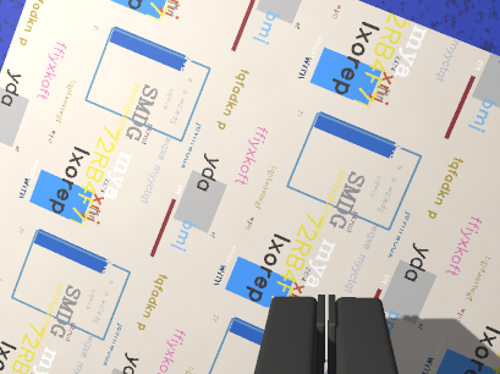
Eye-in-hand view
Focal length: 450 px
The sheet of paper located at x=287, y=176 within 3.9 centimetres of the fingers' ends?
[A] No
[B] Yes
A

How far is the surface at x=146, y=65 beyond where the jaws currently end, along the gripper axis?
[A] 11 centimetres
[B] 20 centimetres
[C] 6 centimetres
C

In the wrist camera image, what side-to-side and up-down translation aligns the tool tip with the surface at x=146, y=65?
[A] 7 centimetres left; 8 centimetres up
[B] 7 centimetres right; 8 centimetres down
[C] 7 centimetres right; 8 centimetres up
[D] 7 centimetres left; 8 centimetres down
A

What does the arm have to do, in the gripper's frame, to bring its fingertips to the surface at x=152, y=370?
[A] 7 centimetres left; 5 centimetres down; 4 centimetres forward
[B] 7 centimetres right; 5 centimetres down; 4 centimetres forward
[C] 7 centimetres left; 5 centimetres up; 4 centimetres forward
[D] 7 centimetres right; 5 centimetres up; 4 centimetres forward
A

What forward advance puts the fingertips level with the surface at x=289, y=71?
[A] 5 centimetres
[B] 3 centimetres
A

Give me the in-plane correction for aiming the gripper at the surface at x=289, y=71.
[A] 2 centimetres left; 8 centimetres up
[B] 2 centimetres left; 8 centimetres down
A

